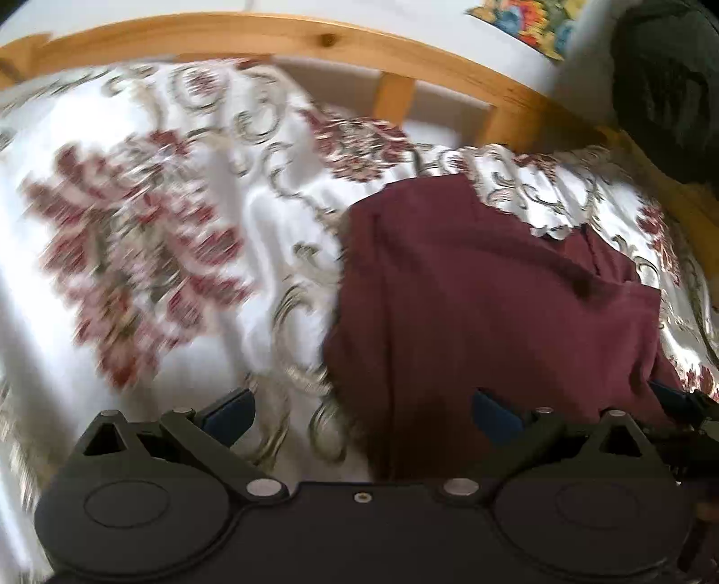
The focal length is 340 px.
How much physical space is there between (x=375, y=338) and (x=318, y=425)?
0.214 ft

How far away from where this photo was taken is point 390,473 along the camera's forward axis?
0.179m

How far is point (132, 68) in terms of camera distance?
0.192 meters

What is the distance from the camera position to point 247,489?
58 millimetres

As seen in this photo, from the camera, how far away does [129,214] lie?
0.169 m

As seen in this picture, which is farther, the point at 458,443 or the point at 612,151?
the point at 612,151

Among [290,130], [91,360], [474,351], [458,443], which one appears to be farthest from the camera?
[290,130]

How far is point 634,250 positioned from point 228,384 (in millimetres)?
520

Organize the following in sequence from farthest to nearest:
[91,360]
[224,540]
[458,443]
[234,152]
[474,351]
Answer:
[234,152], [474,351], [458,443], [91,360], [224,540]

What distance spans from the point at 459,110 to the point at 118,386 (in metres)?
0.535

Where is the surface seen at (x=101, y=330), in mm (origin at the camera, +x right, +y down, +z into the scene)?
(-135, 10, 134)

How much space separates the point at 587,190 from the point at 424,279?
0.375 m

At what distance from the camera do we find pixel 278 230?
25.5cm

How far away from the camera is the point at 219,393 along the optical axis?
0.554ft

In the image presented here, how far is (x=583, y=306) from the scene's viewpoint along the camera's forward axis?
290 millimetres

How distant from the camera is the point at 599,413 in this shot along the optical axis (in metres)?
0.216

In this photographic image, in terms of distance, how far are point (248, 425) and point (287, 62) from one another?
0.407 m

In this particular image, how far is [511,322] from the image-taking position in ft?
0.836

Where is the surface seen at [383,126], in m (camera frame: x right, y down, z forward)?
(0.027, -0.237, 0.389)

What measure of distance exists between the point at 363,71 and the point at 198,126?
0.239 meters

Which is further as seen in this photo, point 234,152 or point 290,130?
point 290,130

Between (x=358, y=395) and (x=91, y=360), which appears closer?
(x=91, y=360)

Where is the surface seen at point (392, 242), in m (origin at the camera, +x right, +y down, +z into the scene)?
(0.023, -0.054, 0.265)
